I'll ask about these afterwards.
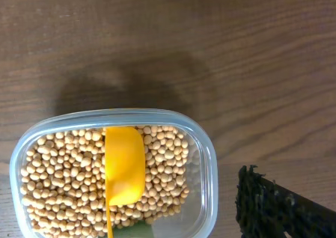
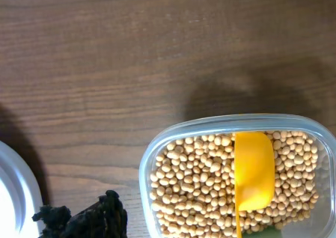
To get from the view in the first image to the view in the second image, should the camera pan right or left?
Left.

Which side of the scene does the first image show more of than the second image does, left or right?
Right.

